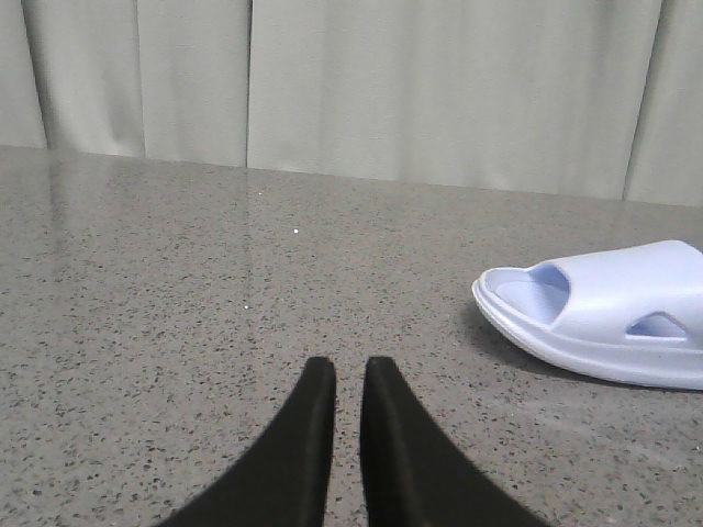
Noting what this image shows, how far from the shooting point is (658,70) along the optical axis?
1.900 feet

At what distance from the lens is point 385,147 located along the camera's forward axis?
2.047ft

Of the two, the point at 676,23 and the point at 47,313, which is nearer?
the point at 47,313

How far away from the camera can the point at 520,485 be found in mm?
218

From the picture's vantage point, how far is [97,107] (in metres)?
0.619

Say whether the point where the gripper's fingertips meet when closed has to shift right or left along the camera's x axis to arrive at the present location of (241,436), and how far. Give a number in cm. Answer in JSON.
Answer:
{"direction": "left", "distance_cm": 4.7}

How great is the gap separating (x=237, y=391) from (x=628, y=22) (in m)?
0.546

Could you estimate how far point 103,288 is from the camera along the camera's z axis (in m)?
0.341

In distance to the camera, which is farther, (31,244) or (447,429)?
(31,244)

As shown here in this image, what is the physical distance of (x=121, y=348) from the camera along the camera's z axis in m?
0.283

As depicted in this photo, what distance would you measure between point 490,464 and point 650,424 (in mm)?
91

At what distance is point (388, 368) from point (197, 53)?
21.91 inches

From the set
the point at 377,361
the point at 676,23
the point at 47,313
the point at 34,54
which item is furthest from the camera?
the point at 34,54

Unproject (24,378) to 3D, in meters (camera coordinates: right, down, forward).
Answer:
(-0.153, 0.064, 0.255)

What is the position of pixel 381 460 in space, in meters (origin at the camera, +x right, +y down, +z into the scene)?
(0.005, 0.034, 0.084)

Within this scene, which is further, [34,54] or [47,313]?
[34,54]

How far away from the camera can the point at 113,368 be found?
268 mm

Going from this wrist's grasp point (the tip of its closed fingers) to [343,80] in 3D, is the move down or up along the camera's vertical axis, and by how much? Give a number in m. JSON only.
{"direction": "up", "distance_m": 0.209}

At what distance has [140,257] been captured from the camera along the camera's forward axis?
38.8 cm

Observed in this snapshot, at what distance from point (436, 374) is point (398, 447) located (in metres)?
0.211

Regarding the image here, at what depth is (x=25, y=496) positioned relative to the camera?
7.67 inches

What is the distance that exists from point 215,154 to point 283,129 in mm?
86

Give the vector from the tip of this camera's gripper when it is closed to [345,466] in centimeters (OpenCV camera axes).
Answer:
(-0.2, 5.8, 10.3)

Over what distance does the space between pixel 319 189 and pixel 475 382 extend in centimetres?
33.9

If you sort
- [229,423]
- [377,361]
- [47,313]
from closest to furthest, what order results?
[377,361] → [229,423] → [47,313]

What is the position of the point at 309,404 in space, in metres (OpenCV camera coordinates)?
(-0.007, 0.027, 0.090)

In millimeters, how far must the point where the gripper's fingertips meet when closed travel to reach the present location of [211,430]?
139
